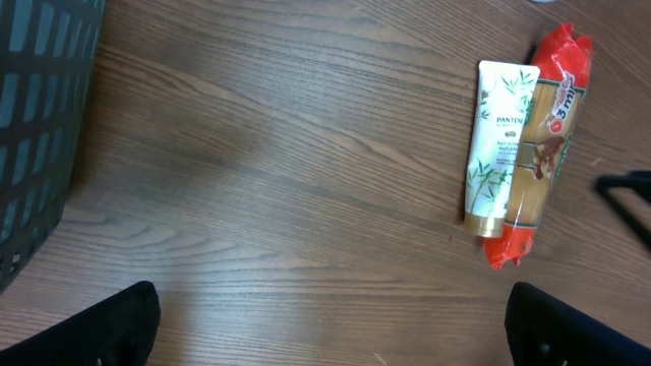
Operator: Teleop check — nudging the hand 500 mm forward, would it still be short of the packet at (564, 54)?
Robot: No
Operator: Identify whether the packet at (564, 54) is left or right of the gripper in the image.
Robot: For the packet at (564, 54), it's right.
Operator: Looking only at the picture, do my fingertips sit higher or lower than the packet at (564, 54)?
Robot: The fingertips are lower in the picture.
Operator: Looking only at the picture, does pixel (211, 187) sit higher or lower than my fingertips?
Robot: In the picture, pixel (211, 187) appears higher than the fingertips.
